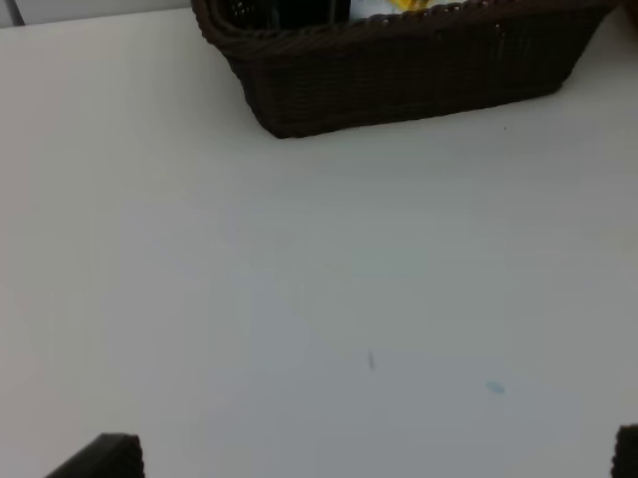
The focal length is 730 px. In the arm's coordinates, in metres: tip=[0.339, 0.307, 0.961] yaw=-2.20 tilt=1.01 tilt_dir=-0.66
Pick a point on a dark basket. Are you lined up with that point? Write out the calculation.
Dark basket: pixel (411, 73)
Spot straight below the gripper: below the picture
Offset right in the picture ≈ 0.049 m
Offset up in the picture ≈ 0.357 m
Picture right, in the arm's axes = (cos(yaw), sin(yaw)) = (cos(-2.20), sin(-2.20)) = (-0.589, -0.808)
Picture up, in the arm's axes = (-sin(yaw), cos(yaw)) = (0.808, -0.589)
Move = offset right * picture right + offset up * picture up = 0.049 * (-0.589, -0.808) + 0.357 * (0.808, -0.589) = (0.260, -0.250) m
New position = tip + move = (0.339, 0.307) + (0.260, -0.250) = (0.599, 0.057) m
Distance to move = sqrt(0.260^2 + (-0.250)^2) = 0.361 m
Lined up (within 0.02 m)? 0.361 >= 0.02, so no
